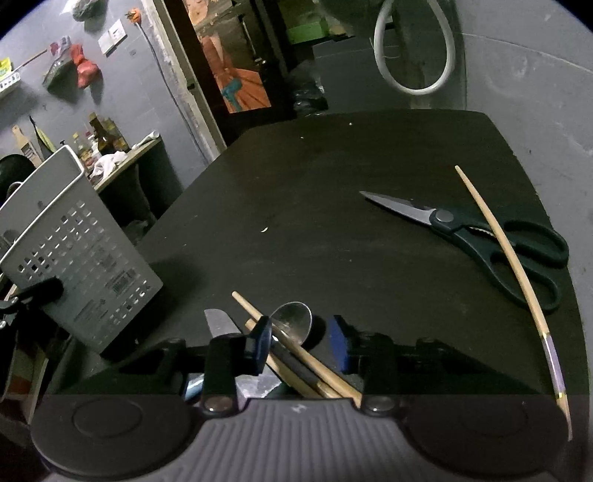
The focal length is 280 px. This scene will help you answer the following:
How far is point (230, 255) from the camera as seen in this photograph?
0.859 feet

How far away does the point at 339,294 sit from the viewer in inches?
7.60

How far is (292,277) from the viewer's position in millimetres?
218

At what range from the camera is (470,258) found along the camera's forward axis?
7.00 inches

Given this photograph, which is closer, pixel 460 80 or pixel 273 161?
pixel 273 161

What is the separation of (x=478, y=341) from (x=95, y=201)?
29.7cm

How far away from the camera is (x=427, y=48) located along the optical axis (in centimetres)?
46.1

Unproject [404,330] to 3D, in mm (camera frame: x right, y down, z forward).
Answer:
(65, 44, 159)

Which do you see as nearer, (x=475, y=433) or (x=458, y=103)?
(x=475, y=433)

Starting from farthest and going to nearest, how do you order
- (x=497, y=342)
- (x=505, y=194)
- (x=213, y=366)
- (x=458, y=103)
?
(x=458, y=103) > (x=505, y=194) > (x=497, y=342) > (x=213, y=366)

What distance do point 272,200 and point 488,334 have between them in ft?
0.835

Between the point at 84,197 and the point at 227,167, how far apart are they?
0.283 meters

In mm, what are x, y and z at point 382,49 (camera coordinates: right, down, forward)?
(169, -434, 428)

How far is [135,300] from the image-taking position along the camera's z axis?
0.231 m

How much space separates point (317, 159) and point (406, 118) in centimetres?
18.6

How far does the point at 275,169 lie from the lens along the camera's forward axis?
1.203 feet

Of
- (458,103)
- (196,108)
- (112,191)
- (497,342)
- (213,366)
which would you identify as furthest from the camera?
(112,191)

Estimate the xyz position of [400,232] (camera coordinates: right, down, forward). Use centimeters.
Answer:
(8.3, -2.2, 21.8)

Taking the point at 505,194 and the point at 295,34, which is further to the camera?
the point at 295,34

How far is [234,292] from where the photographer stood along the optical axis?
0.222 meters

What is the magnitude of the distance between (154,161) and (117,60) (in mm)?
508

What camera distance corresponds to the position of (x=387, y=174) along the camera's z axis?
0.283m

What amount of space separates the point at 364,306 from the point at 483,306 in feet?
0.270
